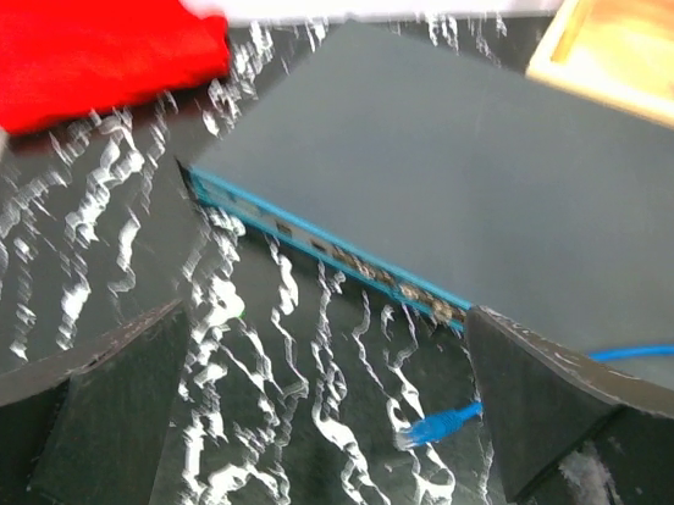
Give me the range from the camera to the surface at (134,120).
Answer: ~51.8 cm
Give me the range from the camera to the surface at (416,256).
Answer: ~37.3 cm
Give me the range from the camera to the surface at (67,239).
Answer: ~42.9 cm
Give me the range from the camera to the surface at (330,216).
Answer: ~39.4 cm
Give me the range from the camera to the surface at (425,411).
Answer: ~35.0 cm
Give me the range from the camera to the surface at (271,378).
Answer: ~36.2 cm
